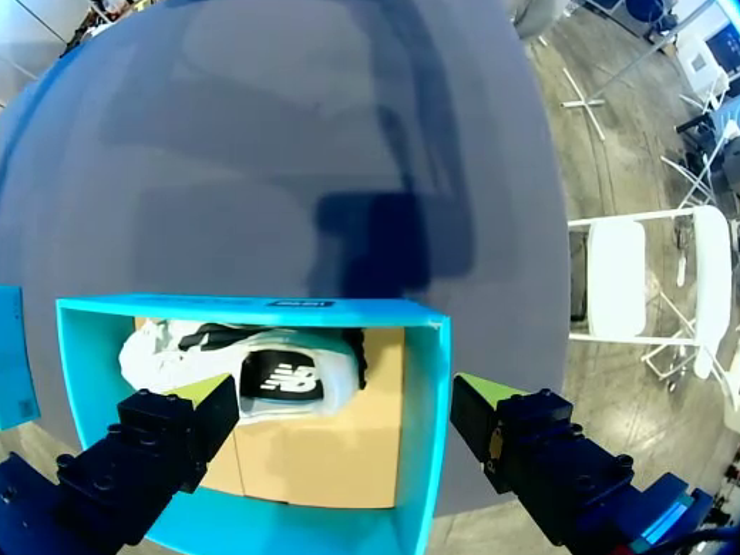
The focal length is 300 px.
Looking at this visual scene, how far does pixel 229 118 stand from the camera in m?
0.328

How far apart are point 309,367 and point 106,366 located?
10.30 inches

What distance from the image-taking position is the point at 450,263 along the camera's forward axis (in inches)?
13.43

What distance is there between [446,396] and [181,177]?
39.1 centimetres

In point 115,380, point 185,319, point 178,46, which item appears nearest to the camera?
point 185,319

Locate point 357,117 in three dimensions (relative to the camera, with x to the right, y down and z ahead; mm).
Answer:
(-12, -199, 337)

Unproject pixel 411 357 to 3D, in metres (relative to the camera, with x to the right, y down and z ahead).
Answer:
(0.044, 0.083, 0.302)

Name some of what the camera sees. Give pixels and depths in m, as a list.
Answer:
- shoe [278,372]: 0.286 m
- box [424,457]: 0.221 m

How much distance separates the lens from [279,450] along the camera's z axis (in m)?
0.324

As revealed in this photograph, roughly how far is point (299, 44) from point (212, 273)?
0.348 meters

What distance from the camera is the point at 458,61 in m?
0.346

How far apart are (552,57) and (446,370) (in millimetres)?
2007

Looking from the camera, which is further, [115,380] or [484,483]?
[484,483]

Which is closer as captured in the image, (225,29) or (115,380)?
(115,380)

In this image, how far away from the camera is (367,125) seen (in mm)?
337

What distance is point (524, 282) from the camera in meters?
0.347

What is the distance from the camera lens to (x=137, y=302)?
21.5 centimetres

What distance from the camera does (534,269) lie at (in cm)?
34.8
